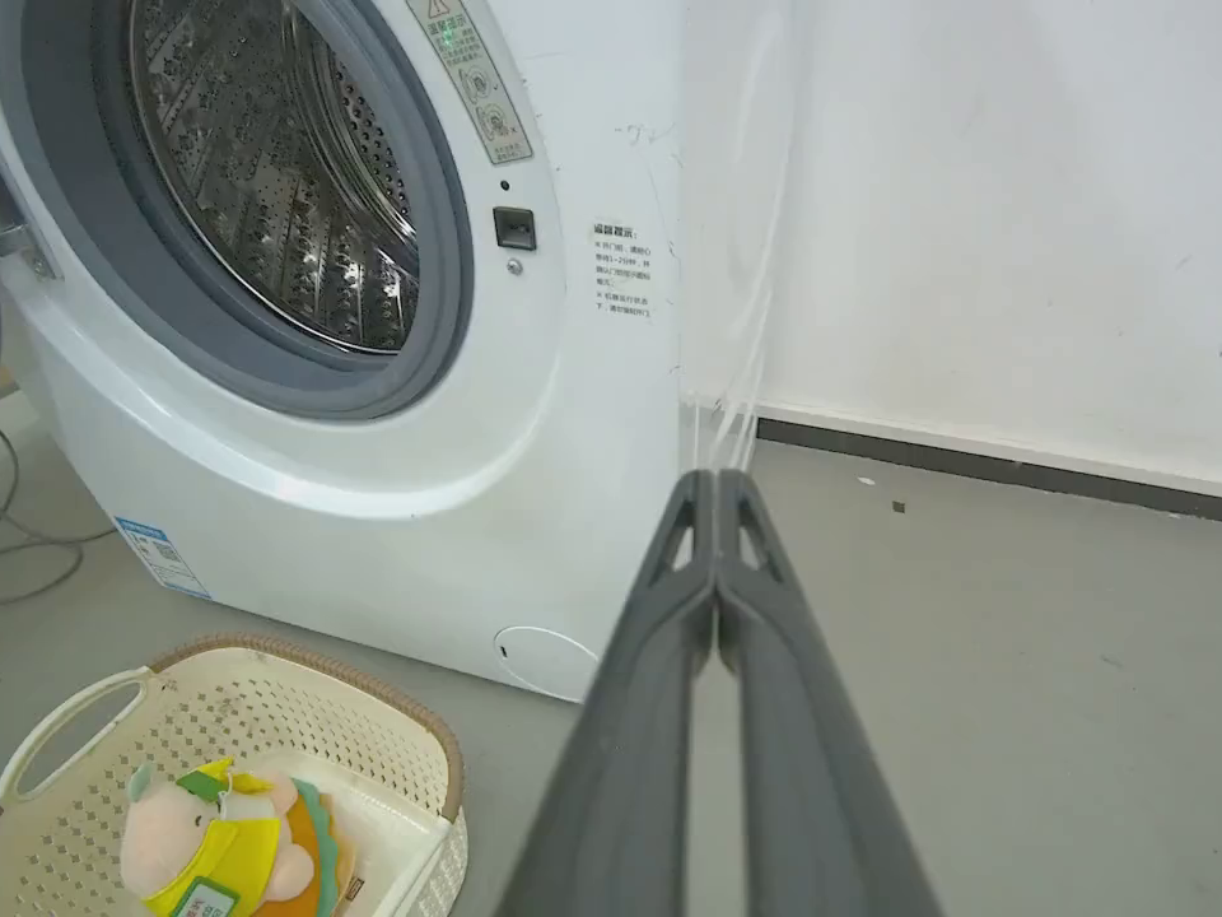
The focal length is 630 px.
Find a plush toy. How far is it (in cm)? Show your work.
Pixel: (211, 857)
Opposite edges: (124, 837), (334, 837)
Size in the image = 334 - 124 = 210 px
Real size: about 13.6 cm
Depth = focal length * real size / size in the image = 630 * 13.6 / 210 = 40.8 cm
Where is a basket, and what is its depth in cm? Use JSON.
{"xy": [245, 698], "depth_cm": 54.1}
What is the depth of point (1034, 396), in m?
0.856
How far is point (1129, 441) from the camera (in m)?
0.856
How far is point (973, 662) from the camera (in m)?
0.701
